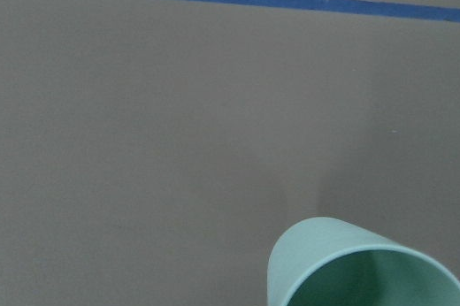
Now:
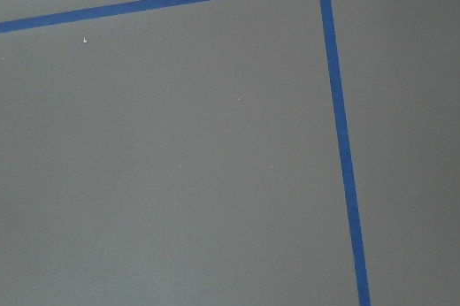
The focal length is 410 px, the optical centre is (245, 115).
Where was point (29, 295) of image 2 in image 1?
out of view
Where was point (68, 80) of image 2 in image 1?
out of view
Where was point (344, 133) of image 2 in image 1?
out of view
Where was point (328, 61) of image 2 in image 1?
out of view
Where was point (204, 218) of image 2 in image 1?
out of view
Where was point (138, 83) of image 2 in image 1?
out of view
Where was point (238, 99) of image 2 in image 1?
out of view
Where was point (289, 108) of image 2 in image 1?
out of view
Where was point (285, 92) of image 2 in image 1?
out of view
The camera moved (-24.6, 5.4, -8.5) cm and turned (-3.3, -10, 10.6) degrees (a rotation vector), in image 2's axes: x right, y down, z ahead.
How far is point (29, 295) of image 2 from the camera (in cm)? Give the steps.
Same point in image 1: out of view, so can't triangulate
Estimated depth ≈ 39.3 cm
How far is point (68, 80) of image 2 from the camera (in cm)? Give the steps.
Same point in image 1: out of view, so can't triangulate
Estimated depth ≈ 38.5 cm
